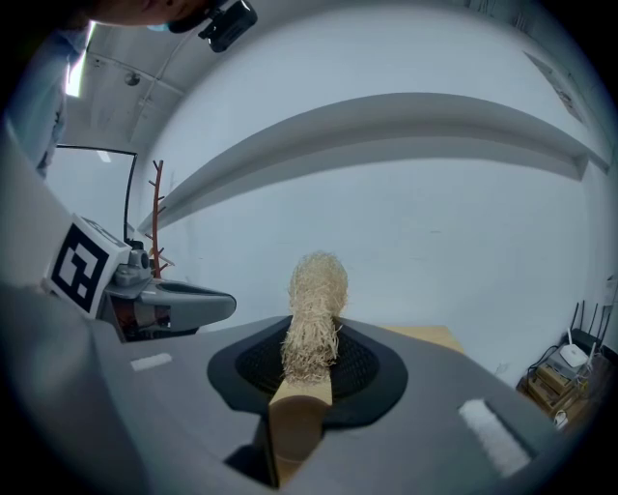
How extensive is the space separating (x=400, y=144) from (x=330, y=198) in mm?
322

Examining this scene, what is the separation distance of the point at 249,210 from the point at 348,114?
581 mm

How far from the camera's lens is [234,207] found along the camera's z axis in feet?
2.37

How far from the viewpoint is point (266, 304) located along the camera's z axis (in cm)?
65.0

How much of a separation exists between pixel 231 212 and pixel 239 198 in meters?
0.10

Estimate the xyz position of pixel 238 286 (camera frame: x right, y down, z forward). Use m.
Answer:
(-0.380, 0.227, 0.725)

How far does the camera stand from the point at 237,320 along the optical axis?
0.75 m

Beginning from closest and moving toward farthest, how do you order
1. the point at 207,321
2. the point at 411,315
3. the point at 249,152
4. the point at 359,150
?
1. the point at 207,321
2. the point at 411,315
3. the point at 359,150
4. the point at 249,152

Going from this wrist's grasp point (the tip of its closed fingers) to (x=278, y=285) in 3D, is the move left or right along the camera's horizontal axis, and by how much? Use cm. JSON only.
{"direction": "left", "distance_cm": 12.9}

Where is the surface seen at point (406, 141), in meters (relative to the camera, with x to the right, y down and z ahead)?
(0.338, -0.360, 0.391)

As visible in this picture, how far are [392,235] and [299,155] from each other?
1.594ft

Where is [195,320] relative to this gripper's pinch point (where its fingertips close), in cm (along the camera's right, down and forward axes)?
(-10.4, 2.1, 0.5)

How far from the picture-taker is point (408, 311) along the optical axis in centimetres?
39.8

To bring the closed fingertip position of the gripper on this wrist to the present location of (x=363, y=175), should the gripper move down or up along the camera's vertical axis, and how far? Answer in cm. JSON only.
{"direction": "up", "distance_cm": 29.4}

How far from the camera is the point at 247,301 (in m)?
0.70

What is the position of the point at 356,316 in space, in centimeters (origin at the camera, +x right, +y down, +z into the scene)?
(16.9, 25.7, 47.5)

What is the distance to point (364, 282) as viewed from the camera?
1.538 feet

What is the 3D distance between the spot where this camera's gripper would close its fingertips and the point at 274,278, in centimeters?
55.0

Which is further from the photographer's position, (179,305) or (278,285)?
(278,285)

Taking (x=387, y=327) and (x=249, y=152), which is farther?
(x=249, y=152)

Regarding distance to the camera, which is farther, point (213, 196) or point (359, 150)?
point (213, 196)

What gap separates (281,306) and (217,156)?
0.76 meters

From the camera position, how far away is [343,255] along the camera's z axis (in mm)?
503

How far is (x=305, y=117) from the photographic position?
1.321 ft

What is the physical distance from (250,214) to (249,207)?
36 mm

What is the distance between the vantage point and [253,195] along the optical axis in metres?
0.67

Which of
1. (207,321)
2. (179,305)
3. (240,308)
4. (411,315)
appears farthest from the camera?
(240,308)
